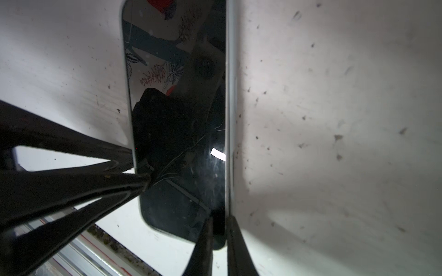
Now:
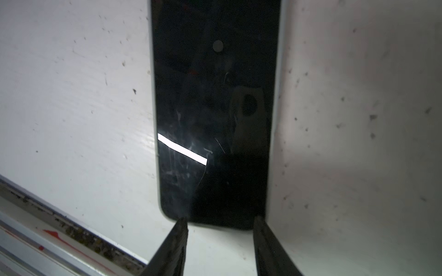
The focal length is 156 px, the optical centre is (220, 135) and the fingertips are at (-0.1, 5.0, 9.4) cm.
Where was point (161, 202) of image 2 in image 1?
[141, 209]
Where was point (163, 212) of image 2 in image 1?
[143, 218]
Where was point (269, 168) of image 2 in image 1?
[230, 185]
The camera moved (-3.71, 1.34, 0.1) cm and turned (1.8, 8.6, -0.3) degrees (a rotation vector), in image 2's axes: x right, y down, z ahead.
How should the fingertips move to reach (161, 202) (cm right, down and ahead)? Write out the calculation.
In image 1: (141, 209)
Lens distortion: small
Without the rotation = (141, 209) rotated by (-1.8, -8.6, 0.3) degrees = (107, 222)
Shift in x = 107 - 161 = -54 px
Pixels from centre = 107 - 220 = -113 px
Depth = (focal length * move right - pixels from centre * move ahead) / shift = (156 * (-3.71) - (-113) * 0.1) / (-54) = (-578.76 - (-11.3)) / (-54) = -567.46 / (-54) = 10.5 cm
Right of the camera ≈ -4.0 cm
Down from the camera ≈ 4.3 cm
Offset = (right, down, depth) - fingertips = (-4.0, 4.3, 10.5) - (-0.1, 5.0, 9.4) = (-3.9, -0.7, 1.1) cm
Is that point where the fingertips would close? maybe
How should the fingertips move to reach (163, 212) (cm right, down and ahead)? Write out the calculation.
In image 1: (143, 218)
Lens distortion: small
Without the rotation = (143, 218) rotated by (-1.8, -8.6, 0.3) degrees = (109, 232)
Shift in x = 109 - 163 = -54 px
Pixels from centre = 109 - 220 = -111 px
Depth = (focal length * move right - pixels from centre * move ahead) / shift = (156 * (-3.71) - (-111) * 0.1) / (-54) = (-578.76 - (-11.1)) / (-54) = -567.66 / (-54) = 10.5 cm
Right of the camera ≈ -3.8 cm
Down from the camera ≈ 4.9 cm
Offset = (right, down, depth) - fingertips = (-3.8, 4.9, 10.5) - (-0.1, 5.0, 9.4) = (-3.7, -0.1, 1.1) cm
Is that point where the fingertips would close? maybe
